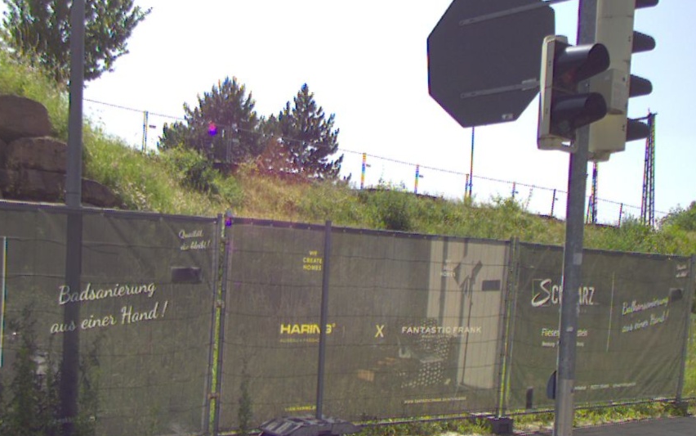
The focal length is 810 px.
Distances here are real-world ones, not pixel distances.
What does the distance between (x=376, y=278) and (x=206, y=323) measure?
1.82m

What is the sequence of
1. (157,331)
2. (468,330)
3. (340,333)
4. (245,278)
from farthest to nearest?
1. (468,330)
2. (340,333)
3. (245,278)
4. (157,331)

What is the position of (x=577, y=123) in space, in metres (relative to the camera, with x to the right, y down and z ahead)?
(1.33, -0.52, 5.13)

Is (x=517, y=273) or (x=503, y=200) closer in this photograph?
(x=517, y=273)

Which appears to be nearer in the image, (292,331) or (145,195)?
(292,331)

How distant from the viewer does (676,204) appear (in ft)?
273

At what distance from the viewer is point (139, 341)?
20.0 ft

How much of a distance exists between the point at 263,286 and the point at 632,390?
18.5 ft

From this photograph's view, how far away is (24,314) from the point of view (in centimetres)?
559

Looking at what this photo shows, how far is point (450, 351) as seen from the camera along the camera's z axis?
817cm

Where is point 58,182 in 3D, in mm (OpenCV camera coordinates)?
(-3916, -471, 10710)

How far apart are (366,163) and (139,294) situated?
29274mm

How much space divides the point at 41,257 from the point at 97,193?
5.58 m

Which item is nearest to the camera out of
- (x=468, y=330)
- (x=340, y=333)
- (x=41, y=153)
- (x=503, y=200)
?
(x=340, y=333)

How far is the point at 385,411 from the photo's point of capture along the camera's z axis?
305 inches

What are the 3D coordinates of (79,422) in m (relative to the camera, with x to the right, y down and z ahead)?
(-1.95, 1.42, 5.61)

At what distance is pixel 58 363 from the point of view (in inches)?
224

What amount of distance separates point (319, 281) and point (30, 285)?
2.55m

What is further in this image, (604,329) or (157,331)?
(604,329)

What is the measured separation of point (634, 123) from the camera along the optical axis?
5536 millimetres

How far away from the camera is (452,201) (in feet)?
124

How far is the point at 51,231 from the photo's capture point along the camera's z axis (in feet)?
18.8

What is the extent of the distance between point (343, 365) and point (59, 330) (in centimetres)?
270
